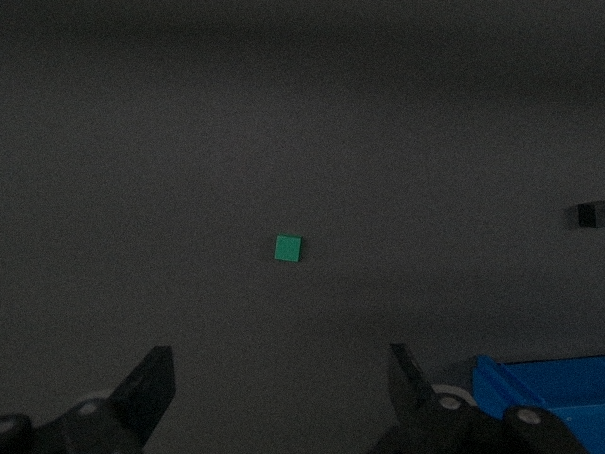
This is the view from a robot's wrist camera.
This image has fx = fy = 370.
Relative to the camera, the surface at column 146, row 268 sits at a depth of 0.580 m.
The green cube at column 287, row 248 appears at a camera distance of 0.561 m.
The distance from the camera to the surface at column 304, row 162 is 0.565 m.
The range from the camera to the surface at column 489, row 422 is 0.104 m.
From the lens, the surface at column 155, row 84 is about 0.552 m away.
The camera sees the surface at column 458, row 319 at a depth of 0.588 m.
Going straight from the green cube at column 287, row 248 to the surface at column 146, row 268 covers 0.229 m.
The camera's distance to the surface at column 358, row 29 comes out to 0.544 m.
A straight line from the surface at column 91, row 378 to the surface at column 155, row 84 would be 0.484 m long.
